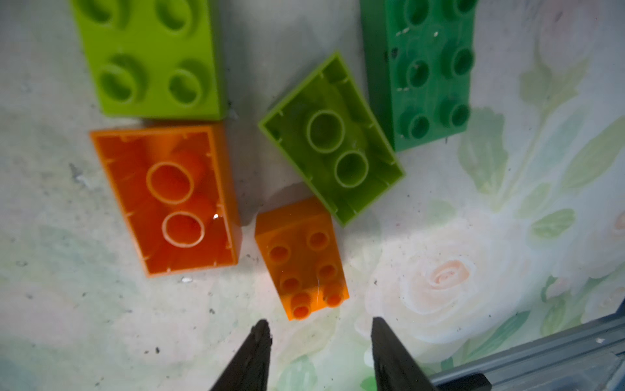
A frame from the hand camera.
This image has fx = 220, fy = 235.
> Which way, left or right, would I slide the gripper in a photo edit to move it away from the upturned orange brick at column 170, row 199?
right
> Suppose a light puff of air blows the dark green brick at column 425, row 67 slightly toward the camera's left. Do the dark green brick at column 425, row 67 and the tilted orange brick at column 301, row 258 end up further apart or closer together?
closer together
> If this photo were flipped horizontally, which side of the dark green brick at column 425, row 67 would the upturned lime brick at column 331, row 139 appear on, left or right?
right
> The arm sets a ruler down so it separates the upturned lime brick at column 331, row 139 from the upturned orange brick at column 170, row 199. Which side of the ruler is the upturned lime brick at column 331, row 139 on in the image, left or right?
right
